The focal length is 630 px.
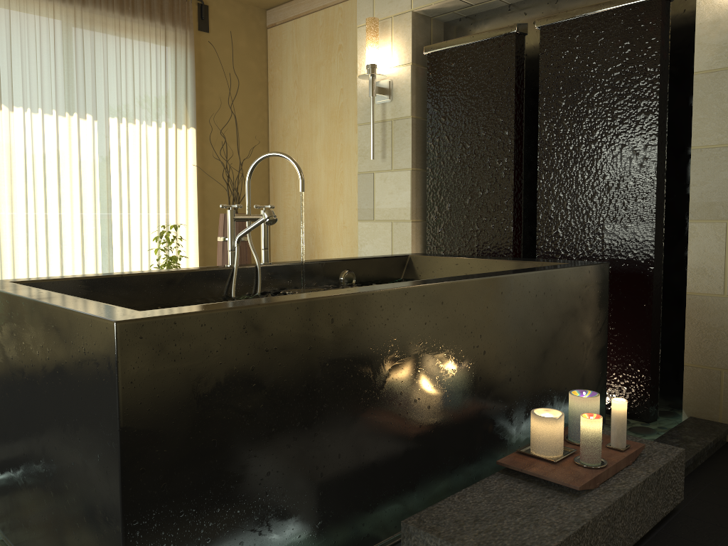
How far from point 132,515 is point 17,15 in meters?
3.73

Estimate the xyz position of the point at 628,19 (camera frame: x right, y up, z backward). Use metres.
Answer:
(1.19, 1.10, -2.84)

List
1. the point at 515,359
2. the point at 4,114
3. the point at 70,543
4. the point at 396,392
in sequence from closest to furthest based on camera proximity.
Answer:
the point at 70,543 < the point at 396,392 < the point at 515,359 < the point at 4,114

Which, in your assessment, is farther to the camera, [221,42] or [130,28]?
[221,42]

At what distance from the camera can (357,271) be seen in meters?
2.98

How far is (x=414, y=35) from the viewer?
12.2 ft

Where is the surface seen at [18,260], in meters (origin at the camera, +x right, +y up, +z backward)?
(-2.15, 0.02, -3.93)

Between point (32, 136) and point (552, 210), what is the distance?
3.18 metres

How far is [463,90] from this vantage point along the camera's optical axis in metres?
3.49

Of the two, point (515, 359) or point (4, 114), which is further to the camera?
point (4, 114)

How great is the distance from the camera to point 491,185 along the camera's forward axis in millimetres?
3398

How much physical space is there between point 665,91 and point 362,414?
210 cm

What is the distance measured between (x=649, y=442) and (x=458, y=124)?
2036mm

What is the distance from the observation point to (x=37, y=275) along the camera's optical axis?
402 centimetres

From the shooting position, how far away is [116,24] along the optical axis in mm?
4294

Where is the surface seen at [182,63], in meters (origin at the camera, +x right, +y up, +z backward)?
(-1.34, 1.48, -4.66)

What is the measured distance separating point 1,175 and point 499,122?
2.98 metres

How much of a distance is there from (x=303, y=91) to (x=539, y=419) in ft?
12.1

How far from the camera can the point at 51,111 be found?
403cm

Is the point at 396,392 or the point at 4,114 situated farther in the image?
the point at 4,114

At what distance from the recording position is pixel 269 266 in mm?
2620

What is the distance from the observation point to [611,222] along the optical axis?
294cm

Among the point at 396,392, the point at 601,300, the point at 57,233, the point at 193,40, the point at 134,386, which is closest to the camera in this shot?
the point at 134,386
